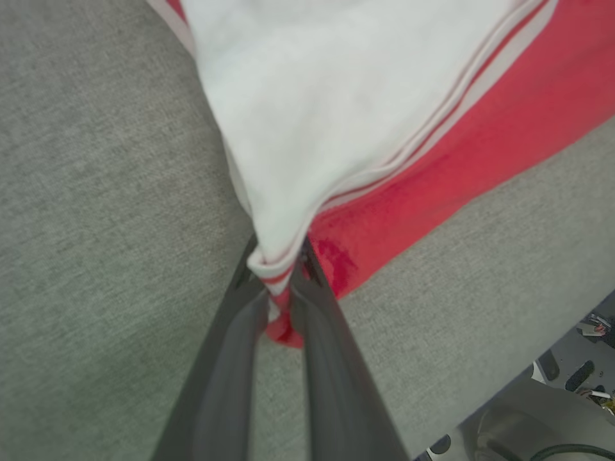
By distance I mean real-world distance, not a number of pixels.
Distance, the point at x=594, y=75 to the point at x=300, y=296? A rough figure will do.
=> approximately 155 millimetres
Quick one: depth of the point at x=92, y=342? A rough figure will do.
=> approximately 88 millimetres
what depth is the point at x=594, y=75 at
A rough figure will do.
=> approximately 135 millimetres
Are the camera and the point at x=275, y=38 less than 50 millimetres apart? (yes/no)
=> no
